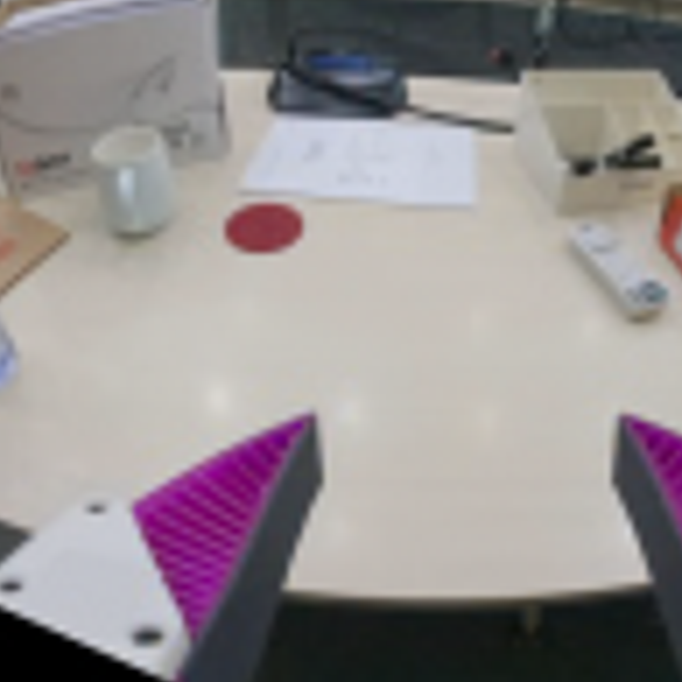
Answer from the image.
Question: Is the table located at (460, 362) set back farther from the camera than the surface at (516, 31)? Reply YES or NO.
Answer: NO

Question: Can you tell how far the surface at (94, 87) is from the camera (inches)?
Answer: 25.8 in

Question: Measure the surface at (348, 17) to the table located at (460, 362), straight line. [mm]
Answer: 3483 mm

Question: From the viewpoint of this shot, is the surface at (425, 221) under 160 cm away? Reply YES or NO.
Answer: YES

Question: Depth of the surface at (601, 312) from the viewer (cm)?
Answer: 57.7 cm

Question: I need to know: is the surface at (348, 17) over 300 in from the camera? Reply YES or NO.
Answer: NO

